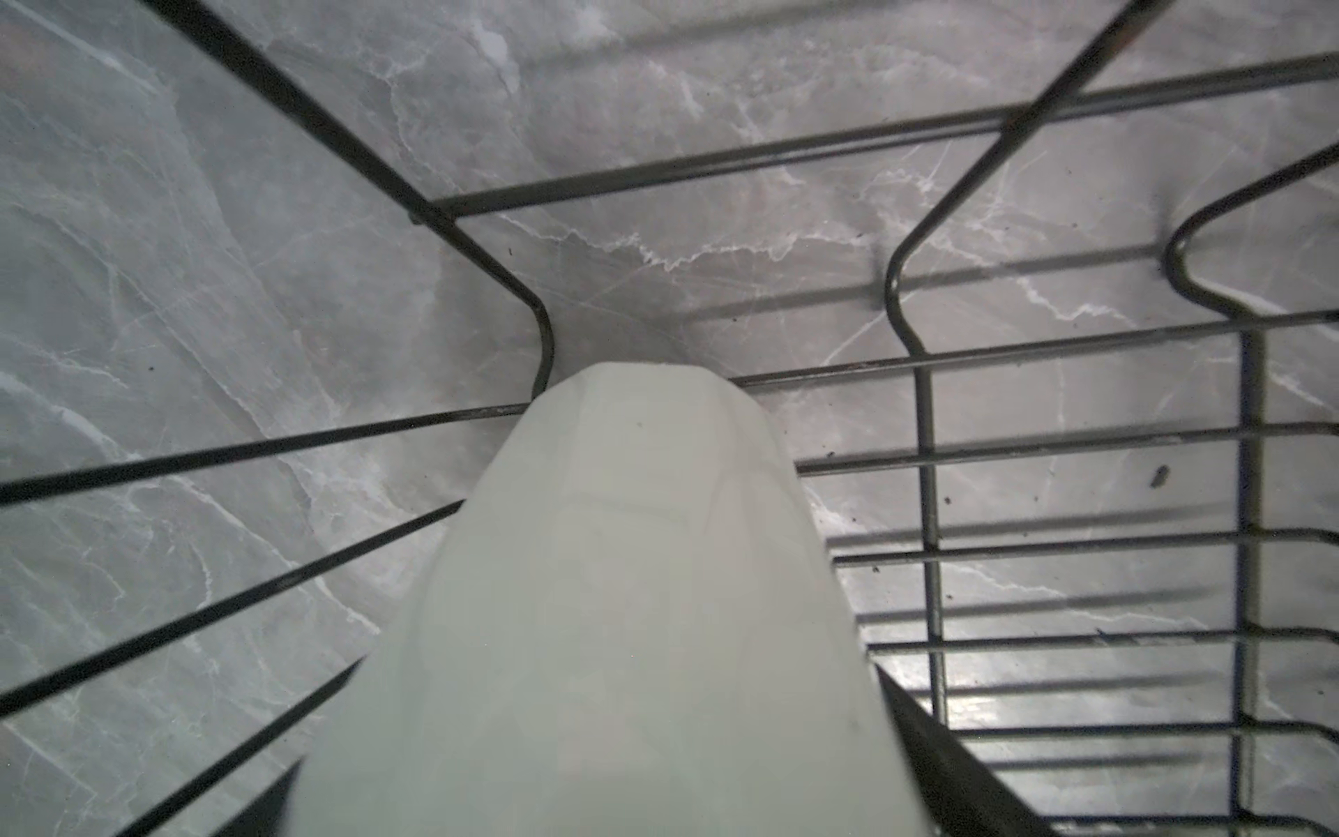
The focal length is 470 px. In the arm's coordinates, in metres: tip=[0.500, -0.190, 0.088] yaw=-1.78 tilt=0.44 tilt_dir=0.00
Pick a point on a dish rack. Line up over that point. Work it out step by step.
Dish rack: at (1085, 68)
Where the gripper would land: (657, 573)
Offset right in the picture ~ 0.068 m
Offset up in the picture ~ 0.100 m
Picture right, in the arm's axes = (cos(yaw), sin(yaw)) = (cos(-1.78), sin(-1.78)) = (-0.208, -0.978)
Picture up, in the arm's axes = (-sin(yaw), cos(yaw)) = (0.978, -0.208)
Move = offset right * picture right + offset up * picture up = 0.068 * (-0.208, -0.978) + 0.100 * (0.978, -0.208) = (0.084, -0.087) m
Target = tip + move = (0.500, -0.190) + (0.084, -0.087) = (0.584, -0.277) m
Length of the move = sqrt(0.084**2 + (-0.087)**2) = 0.121 m
Already lined up (within 0.02 m)? 0.121 >= 0.02, so no
